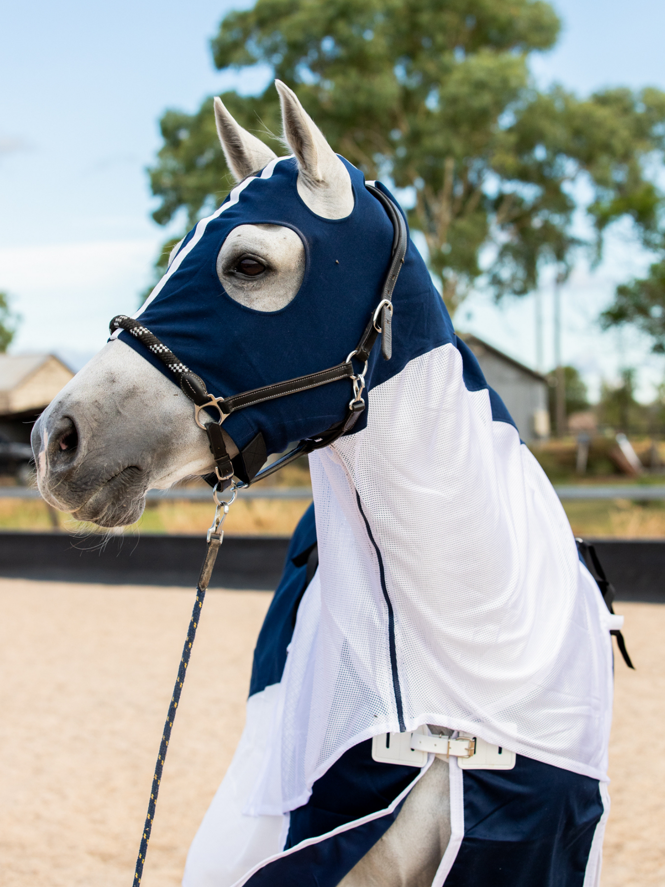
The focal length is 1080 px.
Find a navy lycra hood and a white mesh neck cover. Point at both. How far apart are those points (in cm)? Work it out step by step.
Navy lycra hood: at (301, 322), depth ≈ 132.1 cm
White mesh neck cover: at (444, 596), depth ≈ 138.3 cm
Difference across the image ≈ 38.8 cm
Depth difference = 138.3 − 132.1 = 6.2 cm
Total distance = √(difference across the image² + depth difference²) = √(38.8² + 6.2²) = 39.3 cm
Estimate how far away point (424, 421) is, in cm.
138.4
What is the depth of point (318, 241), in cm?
132.6
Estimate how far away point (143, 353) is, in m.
1.28
